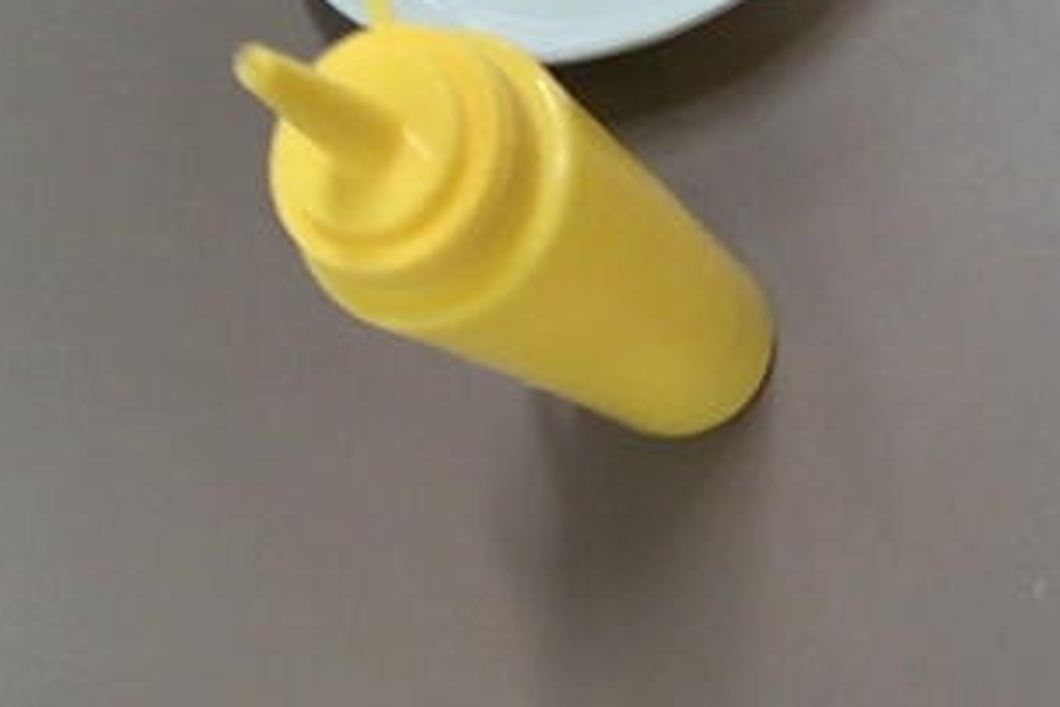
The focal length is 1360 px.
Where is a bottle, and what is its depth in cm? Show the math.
Location: (526, 246)
Edge pixels: (305, 263), (543, 67)
Size in pixels = √((543 - 305)² + (263 - 67)²) = 308 px
Physical size ≈ 4.6 cm
Distance = focal length · physical size / size in pixels = 1360 · 4.6 / 308 = 20.3 cm
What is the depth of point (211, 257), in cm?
38.6
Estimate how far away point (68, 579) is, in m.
0.379
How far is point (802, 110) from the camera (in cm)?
33.2
